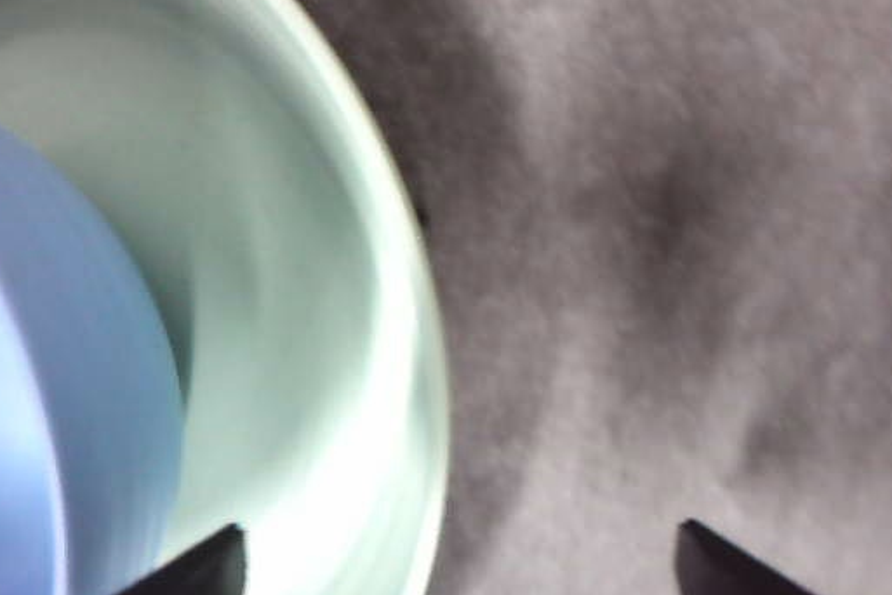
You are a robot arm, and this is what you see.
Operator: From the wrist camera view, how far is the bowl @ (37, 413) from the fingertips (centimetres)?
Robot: 6.4 cm
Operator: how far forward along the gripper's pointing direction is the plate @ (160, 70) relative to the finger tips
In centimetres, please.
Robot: 6.7 cm
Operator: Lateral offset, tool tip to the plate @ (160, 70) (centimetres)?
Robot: left by 6.1 cm
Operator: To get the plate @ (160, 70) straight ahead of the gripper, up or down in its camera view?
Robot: up
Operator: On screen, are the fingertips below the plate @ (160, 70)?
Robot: yes
